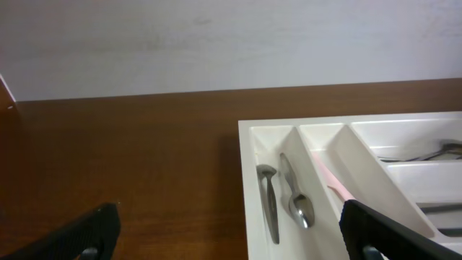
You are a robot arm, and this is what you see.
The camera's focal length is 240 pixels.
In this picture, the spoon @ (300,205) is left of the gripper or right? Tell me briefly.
Right!
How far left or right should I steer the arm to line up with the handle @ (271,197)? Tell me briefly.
For the handle @ (271,197): 53 mm to the right.
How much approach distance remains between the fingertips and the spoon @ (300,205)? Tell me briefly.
146 mm from the fingertips.
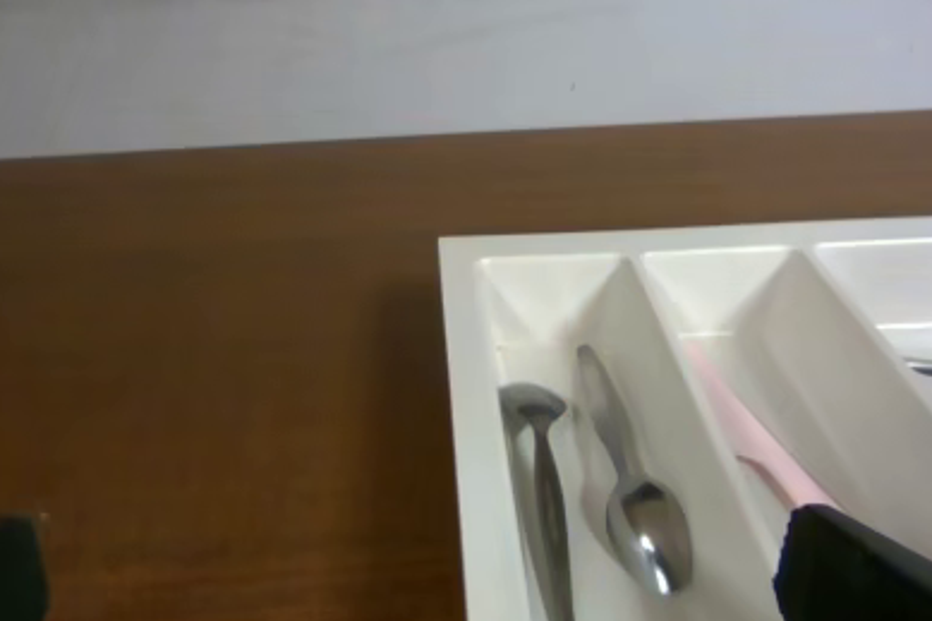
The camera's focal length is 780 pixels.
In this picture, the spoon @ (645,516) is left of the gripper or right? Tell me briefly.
Right!
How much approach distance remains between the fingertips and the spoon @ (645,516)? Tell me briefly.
147 mm from the fingertips.
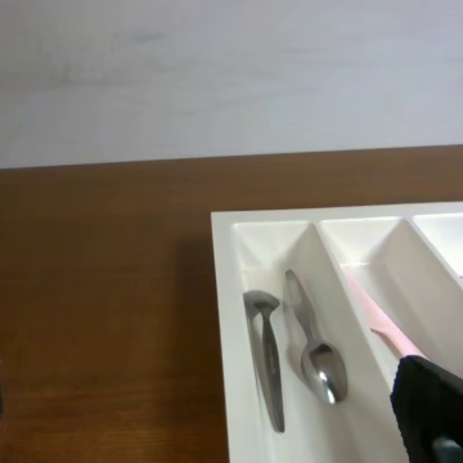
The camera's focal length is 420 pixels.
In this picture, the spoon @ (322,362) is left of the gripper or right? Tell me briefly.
Right!
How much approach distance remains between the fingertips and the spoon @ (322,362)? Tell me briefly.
147 mm from the fingertips.
